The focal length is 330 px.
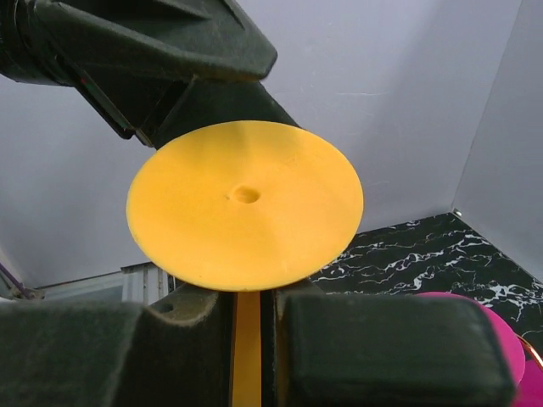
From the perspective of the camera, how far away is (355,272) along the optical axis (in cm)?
69.7

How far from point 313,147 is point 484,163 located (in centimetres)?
80.8

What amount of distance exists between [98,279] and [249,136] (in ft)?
2.303

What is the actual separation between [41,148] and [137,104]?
50.0 cm

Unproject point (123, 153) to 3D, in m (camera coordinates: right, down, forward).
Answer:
(-0.258, -0.093, 0.577)

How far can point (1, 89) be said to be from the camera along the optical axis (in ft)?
1.565

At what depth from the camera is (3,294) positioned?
24.62 inches

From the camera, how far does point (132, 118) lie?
5.93 inches

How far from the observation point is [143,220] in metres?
0.100

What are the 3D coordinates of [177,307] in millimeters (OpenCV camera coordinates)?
(-20, 22, 72)

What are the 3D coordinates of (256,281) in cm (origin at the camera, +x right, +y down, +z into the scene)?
(-0.4, 1.9, 8.7)

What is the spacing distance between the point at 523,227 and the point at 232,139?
31.60 inches

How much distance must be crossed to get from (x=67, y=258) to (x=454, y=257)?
81.2cm

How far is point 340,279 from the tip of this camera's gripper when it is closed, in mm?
569

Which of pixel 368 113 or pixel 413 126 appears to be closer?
pixel 368 113

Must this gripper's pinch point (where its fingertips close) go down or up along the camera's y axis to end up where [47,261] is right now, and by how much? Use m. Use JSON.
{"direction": "down", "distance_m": 0.092}

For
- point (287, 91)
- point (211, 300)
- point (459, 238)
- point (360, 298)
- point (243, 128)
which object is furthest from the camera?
point (459, 238)

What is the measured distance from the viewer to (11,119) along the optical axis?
503 millimetres

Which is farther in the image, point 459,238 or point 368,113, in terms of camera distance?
point 459,238

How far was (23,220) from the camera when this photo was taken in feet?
1.947

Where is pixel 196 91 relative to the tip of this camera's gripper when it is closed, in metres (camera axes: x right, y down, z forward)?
(-0.031, -0.076, 0.022)

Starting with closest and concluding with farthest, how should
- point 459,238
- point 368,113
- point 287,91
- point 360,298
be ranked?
point 360,298, point 287,91, point 368,113, point 459,238

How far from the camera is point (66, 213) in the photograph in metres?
0.609

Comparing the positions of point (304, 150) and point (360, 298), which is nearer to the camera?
point (360, 298)

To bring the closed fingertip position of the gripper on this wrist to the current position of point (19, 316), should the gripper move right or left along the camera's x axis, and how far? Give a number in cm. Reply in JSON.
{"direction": "left", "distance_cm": 1.6}

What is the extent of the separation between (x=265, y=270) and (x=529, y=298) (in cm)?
74.9

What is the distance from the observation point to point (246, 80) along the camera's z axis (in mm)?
105
